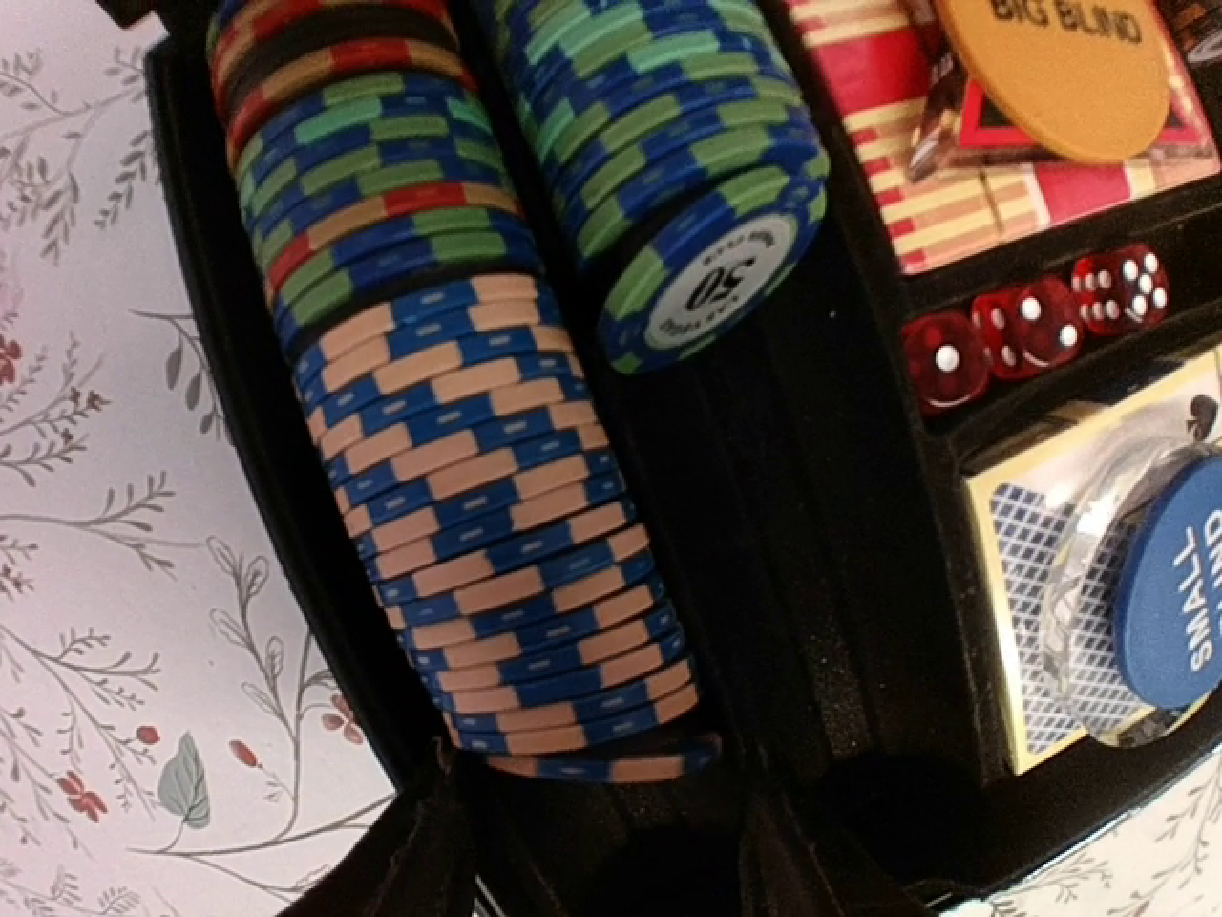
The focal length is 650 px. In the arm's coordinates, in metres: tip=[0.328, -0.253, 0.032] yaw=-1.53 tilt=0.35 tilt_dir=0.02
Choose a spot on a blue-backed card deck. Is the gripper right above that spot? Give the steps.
Blue-backed card deck: at (1032, 574)
Spot straight below the gripper: (607, 695)
Error right in the picture ≈ 0.073 m
Error up in the picture ≈ 0.029 m
Picture right, in the arm's axes = (cos(yaw), sin(yaw)) = (cos(-1.53), sin(-1.53)) = (0.041, -0.999)
Picture up, in the arm's axes = (-sin(yaw), cos(yaw)) = (0.999, 0.041)
Move = error right · picture right + error up · picture up = 0.073 · (0.041, -0.999) + 0.029 · (0.999, 0.041) = (0.032, -0.072) m
Goal = tip + move = (0.328, -0.253) + (0.032, -0.072) = (0.360, -0.325) m
Distance to move = √(0.032² + (-0.072)²) = 0.079 m
Lined up (within 0.02 m)? 0.079 ≥ 0.02, so no
